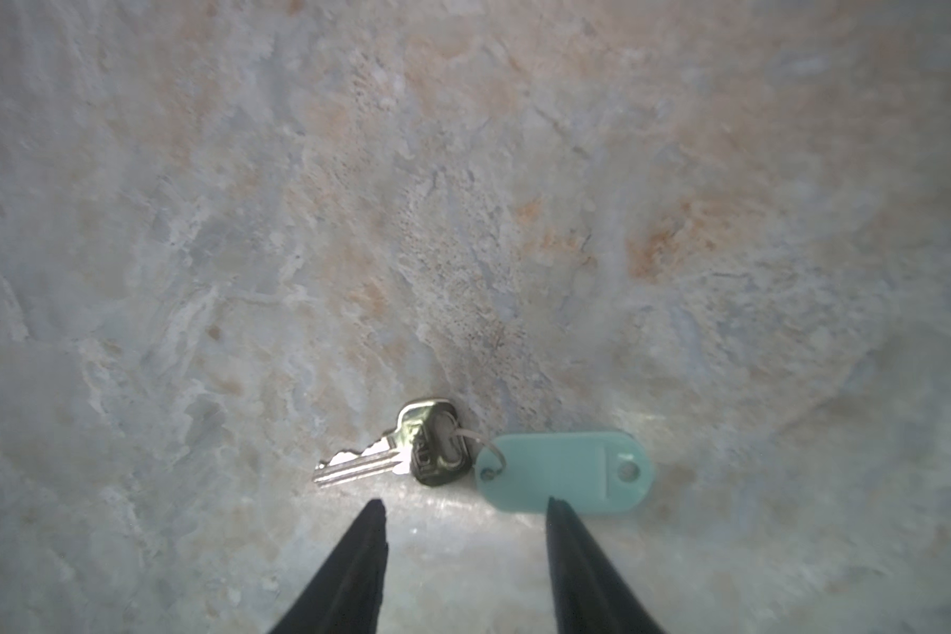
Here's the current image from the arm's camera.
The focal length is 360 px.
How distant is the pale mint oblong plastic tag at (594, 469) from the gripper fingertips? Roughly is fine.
approx 4 centimeters
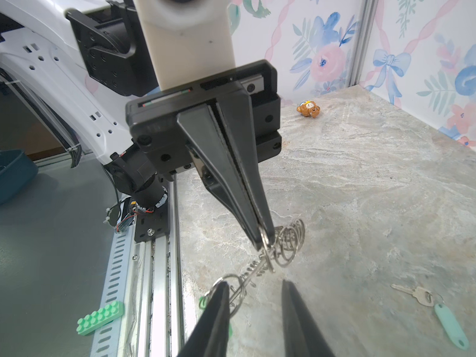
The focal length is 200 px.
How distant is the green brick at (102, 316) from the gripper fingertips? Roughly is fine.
approx 36 centimeters
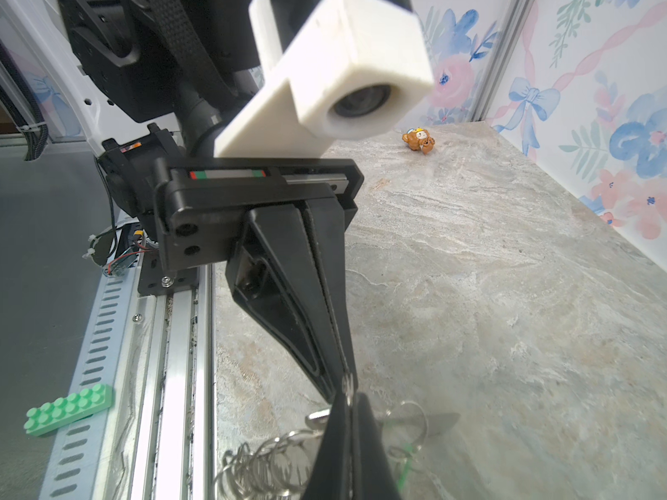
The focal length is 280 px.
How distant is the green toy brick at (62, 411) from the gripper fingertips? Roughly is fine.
approx 33 centimeters
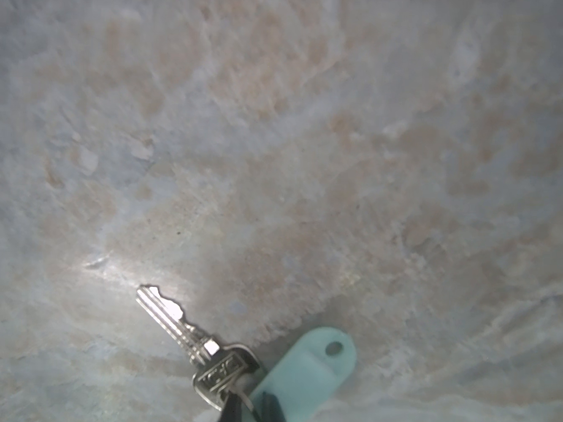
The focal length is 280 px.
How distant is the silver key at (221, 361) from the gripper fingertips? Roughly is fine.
approx 2 centimeters
